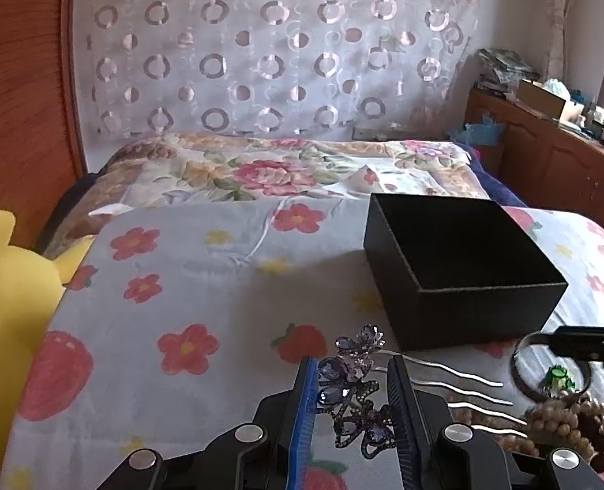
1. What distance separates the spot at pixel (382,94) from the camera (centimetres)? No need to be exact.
Approximately 198 centimetres.
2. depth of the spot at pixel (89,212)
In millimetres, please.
Approximately 797 millimetres.
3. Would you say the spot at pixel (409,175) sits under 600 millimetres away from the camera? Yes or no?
No.
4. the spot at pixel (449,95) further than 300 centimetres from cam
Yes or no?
No.
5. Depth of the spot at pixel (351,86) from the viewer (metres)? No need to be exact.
Approximately 1.95 metres.
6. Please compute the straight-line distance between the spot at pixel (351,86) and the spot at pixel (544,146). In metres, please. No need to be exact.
Approximately 1.14 metres.
